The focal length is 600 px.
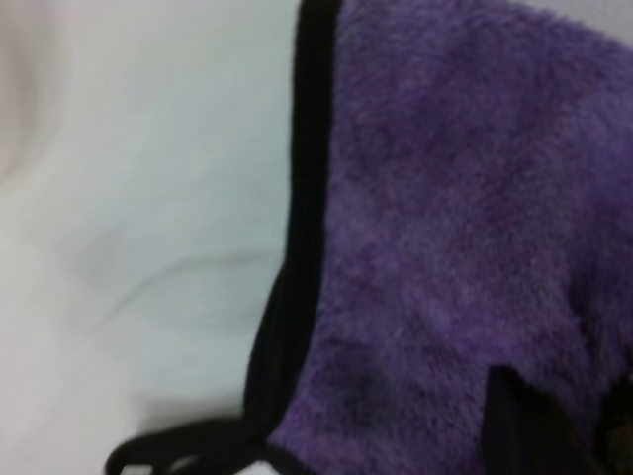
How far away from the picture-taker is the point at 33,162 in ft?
0.53

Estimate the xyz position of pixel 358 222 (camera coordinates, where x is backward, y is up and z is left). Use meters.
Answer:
(-0.134, 0.005, -0.011)

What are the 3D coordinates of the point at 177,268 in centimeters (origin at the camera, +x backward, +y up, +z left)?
(-15.7, -0.7, 3.5)

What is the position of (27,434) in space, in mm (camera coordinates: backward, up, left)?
(-188, -60, 88)

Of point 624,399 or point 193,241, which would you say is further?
point 193,241

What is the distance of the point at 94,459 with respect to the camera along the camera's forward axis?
0.18 meters

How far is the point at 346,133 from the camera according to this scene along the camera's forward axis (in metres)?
0.13

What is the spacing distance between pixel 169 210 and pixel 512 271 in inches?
3.27

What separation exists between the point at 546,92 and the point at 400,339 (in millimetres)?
59

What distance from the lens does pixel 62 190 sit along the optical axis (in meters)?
0.16

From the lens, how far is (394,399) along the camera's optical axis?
136 millimetres

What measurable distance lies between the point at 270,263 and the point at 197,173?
28 millimetres

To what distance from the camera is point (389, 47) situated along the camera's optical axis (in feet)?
0.41

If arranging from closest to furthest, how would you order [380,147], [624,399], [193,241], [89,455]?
1. [624,399]
2. [380,147]
3. [193,241]
4. [89,455]

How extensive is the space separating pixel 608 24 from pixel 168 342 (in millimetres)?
128

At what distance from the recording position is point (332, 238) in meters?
0.14

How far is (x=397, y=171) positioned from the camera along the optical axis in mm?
130

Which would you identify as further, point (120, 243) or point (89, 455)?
point (89, 455)

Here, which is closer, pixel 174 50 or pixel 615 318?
pixel 615 318

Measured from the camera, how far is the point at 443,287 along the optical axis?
0.13 meters

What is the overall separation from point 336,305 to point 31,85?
0.310 feet

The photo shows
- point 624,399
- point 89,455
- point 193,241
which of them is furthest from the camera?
point 89,455
